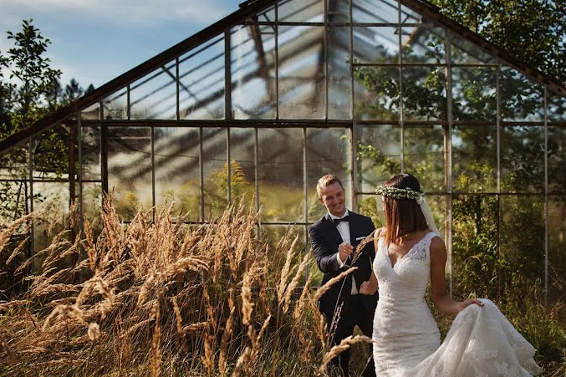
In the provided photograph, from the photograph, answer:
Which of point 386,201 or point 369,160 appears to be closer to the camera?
point 386,201

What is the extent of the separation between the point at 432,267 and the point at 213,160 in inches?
160

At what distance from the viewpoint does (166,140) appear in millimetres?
6773

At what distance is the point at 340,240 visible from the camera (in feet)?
13.7

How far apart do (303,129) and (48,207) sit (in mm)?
3048

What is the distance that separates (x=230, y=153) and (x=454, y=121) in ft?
8.66

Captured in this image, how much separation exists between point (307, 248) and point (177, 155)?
1851mm

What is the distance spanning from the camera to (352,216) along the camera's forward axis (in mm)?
4254

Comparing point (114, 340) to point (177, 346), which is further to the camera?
point (177, 346)

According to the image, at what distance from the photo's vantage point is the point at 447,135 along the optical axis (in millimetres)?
6676

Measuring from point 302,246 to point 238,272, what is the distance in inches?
82.1

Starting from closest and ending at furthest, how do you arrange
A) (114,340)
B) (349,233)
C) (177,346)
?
1. (114,340)
2. (177,346)
3. (349,233)

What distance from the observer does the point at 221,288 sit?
370cm

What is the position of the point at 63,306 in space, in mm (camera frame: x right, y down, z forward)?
(-658, 354, 1755)

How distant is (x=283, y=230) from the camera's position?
666 cm

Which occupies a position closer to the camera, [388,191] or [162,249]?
[162,249]

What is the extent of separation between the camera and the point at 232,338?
3.15 meters

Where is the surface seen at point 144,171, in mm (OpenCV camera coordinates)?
(-1598, -191, 6739)

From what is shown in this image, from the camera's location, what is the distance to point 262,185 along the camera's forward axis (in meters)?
6.70

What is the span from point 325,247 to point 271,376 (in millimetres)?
1869

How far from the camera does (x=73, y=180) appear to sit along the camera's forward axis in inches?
265

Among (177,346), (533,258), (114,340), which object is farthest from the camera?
(533,258)

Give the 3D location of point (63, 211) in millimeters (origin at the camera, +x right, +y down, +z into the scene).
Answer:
(-2547, 275, 6840)
